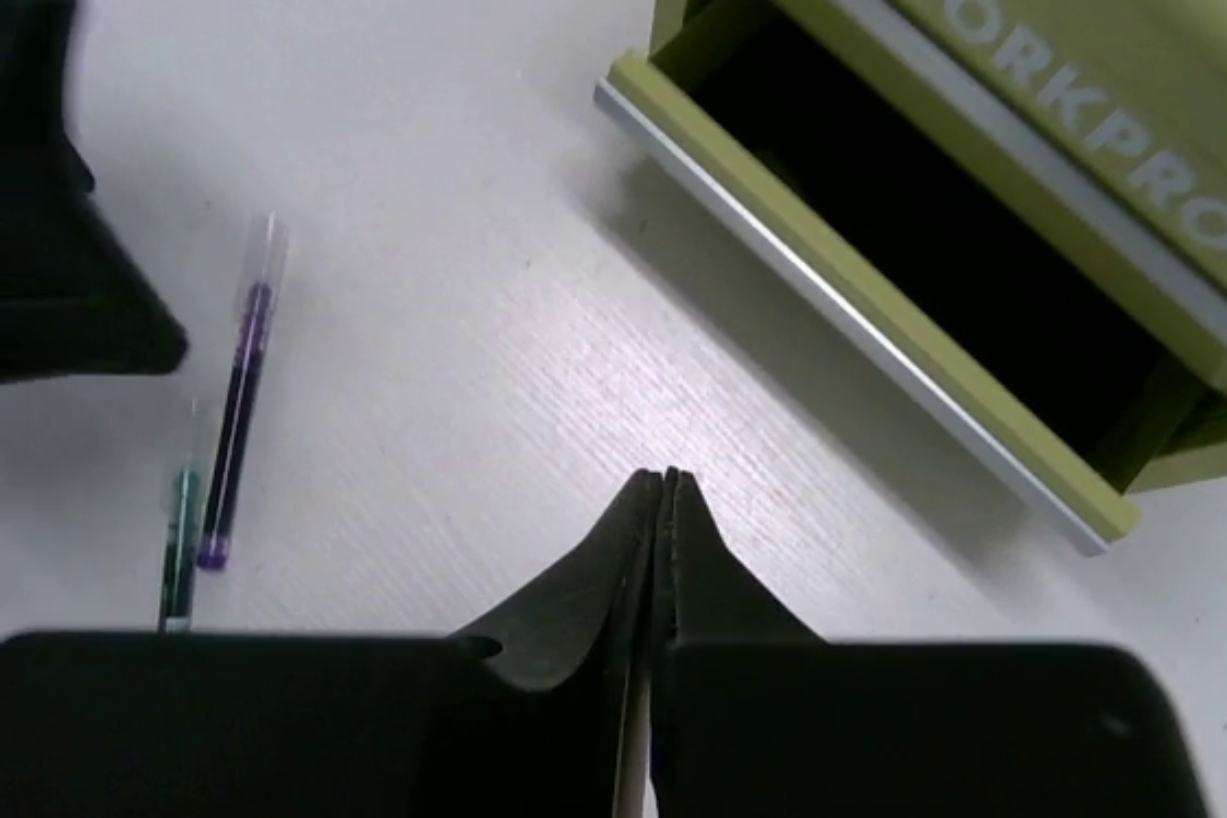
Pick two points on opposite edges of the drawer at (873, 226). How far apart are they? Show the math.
Actual size ≈ 23.9 cm
Edge pixels: (668, 44), (1143, 467)
Apparent size = √((1143 - 668)² + (467 - 44)²) = 636 px
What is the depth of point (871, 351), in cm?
30.5
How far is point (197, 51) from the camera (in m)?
0.367
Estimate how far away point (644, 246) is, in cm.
37.4
